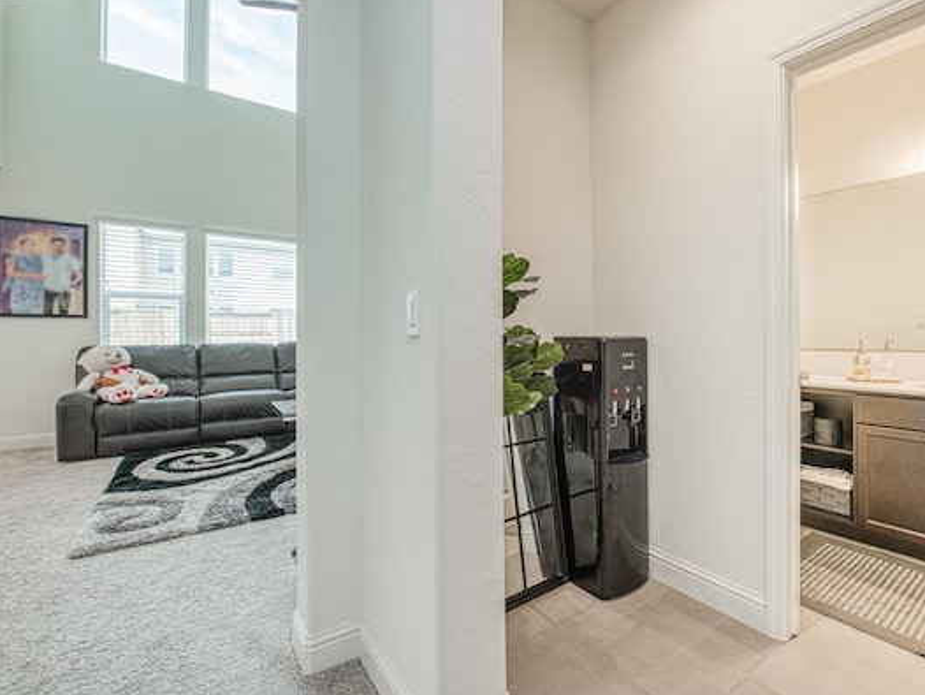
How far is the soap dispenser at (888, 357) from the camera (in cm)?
284.2
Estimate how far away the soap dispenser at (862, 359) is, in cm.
288.9
